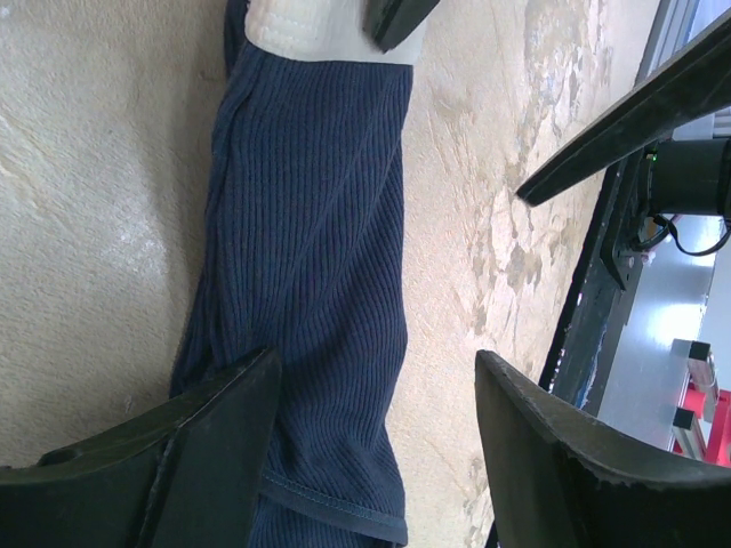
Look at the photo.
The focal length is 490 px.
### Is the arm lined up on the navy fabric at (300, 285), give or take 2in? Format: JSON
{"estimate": true}

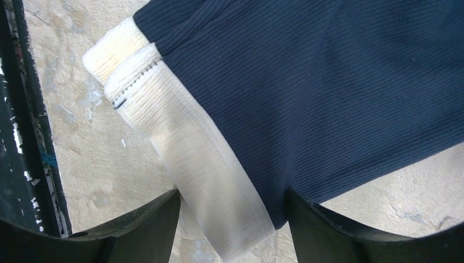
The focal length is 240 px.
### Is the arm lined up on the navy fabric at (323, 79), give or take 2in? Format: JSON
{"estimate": false}

